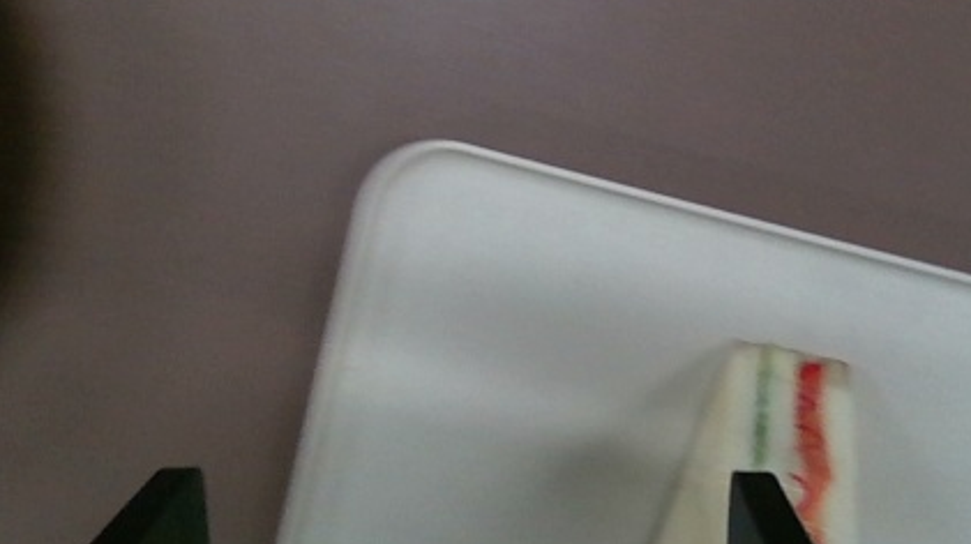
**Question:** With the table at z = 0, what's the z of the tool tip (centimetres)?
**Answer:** 20.2 centimeters

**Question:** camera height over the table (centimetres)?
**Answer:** 36.1 centimeters

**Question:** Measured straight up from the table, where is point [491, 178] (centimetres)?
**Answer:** 0.0 centimeters

